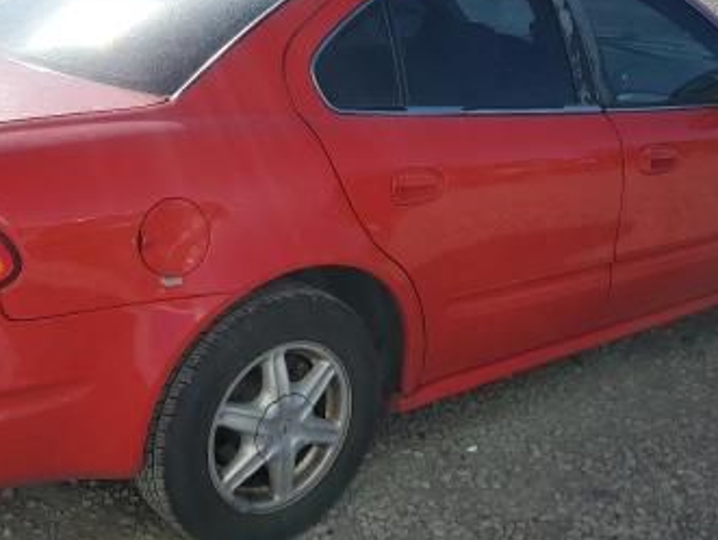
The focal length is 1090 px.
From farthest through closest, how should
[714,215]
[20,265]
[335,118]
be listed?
[714,215]
[335,118]
[20,265]

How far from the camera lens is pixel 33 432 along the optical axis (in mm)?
2316

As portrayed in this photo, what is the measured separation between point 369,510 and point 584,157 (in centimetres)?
117

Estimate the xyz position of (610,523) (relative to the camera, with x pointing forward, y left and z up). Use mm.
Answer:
(2961, -661, -667)

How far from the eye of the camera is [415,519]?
2.93m

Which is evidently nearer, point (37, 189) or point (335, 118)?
point (37, 189)

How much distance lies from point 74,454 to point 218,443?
1.29 feet

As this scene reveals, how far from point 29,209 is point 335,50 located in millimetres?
913

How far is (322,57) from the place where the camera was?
2.69 meters

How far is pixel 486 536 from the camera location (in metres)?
2.87

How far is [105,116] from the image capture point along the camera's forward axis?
237 centimetres

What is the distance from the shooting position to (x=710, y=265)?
3.73m

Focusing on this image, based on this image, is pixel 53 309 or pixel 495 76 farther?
pixel 495 76

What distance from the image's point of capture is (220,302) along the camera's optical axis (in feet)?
7.99

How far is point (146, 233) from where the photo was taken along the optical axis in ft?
7.65

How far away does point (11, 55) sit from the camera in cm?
285

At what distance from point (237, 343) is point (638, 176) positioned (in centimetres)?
147

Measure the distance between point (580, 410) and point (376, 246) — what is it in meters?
1.20

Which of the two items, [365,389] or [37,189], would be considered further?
[365,389]

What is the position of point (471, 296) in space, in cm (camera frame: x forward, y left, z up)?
(300, -31, -7)

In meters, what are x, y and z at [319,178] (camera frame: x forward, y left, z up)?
(2.59, 0.09, 0.22)

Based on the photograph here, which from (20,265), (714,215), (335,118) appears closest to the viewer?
(20,265)

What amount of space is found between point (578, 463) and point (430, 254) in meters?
0.86
